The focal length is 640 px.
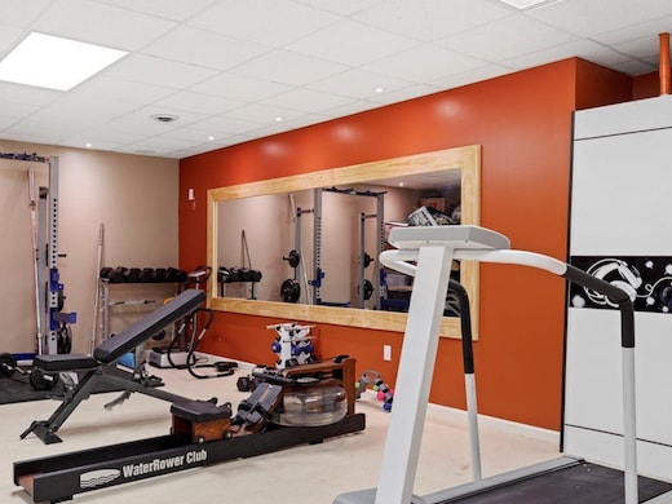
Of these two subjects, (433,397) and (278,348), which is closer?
(433,397)

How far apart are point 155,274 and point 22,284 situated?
156 centimetres

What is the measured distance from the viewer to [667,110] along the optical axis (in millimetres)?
3763

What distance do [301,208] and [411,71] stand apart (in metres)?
2.49

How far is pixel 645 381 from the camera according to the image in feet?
12.4

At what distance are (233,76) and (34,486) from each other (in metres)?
3.11

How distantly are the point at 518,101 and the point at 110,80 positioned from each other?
3.12m

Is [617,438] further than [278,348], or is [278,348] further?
[278,348]

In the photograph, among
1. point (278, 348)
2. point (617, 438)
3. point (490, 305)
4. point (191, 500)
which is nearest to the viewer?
point (191, 500)

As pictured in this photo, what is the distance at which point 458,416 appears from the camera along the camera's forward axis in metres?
4.98

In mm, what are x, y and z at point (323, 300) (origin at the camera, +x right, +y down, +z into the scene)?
(-125, 491, 6430)

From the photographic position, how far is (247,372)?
706cm

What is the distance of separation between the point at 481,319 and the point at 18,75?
400 centimetres

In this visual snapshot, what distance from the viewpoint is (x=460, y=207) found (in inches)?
200

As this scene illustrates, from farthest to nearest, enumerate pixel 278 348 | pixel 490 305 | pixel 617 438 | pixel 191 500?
pixel 278 348, pixel 490 305, pixel 617 438, pixel 191 500

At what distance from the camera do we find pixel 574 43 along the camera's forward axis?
4.10 metres

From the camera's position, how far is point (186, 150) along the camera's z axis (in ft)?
26.7

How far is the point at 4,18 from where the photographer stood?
368 centimetres

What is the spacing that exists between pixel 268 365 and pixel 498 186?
3.47m

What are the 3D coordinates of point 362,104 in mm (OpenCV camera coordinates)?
(236, -1324, 5693)

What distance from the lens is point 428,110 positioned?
535cm

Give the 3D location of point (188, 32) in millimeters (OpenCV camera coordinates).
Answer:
(-911, -1348, 3908)

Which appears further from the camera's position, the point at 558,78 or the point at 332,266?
the point at 332,266
